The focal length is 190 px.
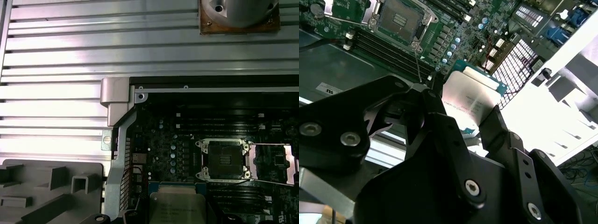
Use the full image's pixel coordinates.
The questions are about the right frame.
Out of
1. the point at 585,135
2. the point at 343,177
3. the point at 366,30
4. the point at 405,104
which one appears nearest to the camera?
the point at 343,177

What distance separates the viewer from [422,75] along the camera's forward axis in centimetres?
32.9

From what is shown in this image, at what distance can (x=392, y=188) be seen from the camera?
6.1 centimetres

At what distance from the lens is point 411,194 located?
6.2 centimetres

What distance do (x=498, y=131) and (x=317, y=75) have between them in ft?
0.827

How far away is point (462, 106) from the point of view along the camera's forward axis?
147 mm

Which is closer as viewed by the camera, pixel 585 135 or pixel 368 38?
pixel 368 38

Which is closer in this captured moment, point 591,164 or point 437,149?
point 437,149

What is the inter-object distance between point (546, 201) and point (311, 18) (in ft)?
1.227

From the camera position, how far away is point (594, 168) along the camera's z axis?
68.12 inches

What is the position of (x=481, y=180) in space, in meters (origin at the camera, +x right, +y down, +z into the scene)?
(0.013, 0.027, 0.070)

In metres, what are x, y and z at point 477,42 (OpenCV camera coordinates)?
(0.047, -0.109, 0.293)

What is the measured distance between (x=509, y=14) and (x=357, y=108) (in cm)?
27.5

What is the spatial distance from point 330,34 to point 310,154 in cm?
31.2

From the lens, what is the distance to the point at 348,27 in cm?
29.1

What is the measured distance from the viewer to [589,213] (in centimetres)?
8.4

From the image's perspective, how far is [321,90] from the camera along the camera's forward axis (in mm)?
235
